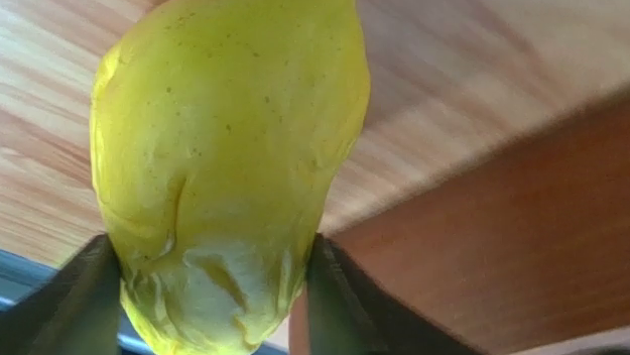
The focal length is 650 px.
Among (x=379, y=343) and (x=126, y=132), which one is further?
(x=126, y=132)

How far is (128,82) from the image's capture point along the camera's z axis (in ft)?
0.366

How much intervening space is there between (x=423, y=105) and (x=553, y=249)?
1.65 inches

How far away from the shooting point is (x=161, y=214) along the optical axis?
11.5cm

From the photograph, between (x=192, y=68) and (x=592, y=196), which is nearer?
(x=192, y=68)

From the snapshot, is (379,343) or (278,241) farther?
(278,241)

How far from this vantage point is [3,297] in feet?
0.793

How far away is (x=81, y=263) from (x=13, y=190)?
0.235 feet

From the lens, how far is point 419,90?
0.489 ft

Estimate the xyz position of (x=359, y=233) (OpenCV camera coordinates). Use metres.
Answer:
(0.012, 0.016, 0.194)

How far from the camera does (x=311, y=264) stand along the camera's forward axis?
0.128m

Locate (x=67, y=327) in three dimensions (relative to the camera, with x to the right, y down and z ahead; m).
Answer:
(-0.037, 0.022, 0.091)

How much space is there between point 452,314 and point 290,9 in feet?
0.288

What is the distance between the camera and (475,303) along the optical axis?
159 mm

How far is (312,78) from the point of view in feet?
0.371

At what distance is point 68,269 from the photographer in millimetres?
115

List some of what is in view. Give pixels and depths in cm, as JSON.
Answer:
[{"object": "long yellow fruit", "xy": [231, 132], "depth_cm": 11.0}]

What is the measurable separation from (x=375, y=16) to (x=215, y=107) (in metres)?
0.040
